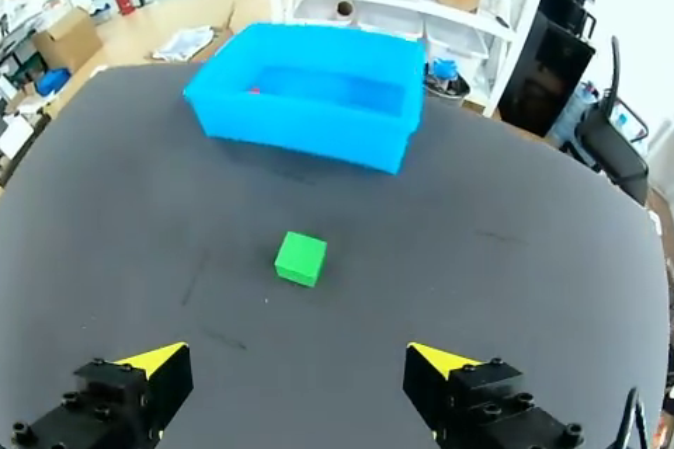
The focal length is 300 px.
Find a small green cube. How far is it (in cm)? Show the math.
Pixel: (301, 257)
Endpoints: (278, 251), (321, 265)
Apparent size = √((321 − 278)² + (265 − 251)²) = 45 px
Real size ≈ 3.3 cm
Distance from the camera = focal length × real size ÷ apparent size = 300 × 3.3 ÷ 45 = 22.0 cm
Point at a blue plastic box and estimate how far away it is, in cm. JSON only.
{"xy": [325, 91], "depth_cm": 33.1}
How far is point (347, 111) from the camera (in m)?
0.225
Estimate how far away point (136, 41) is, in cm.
186.3
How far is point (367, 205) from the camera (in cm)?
26.3
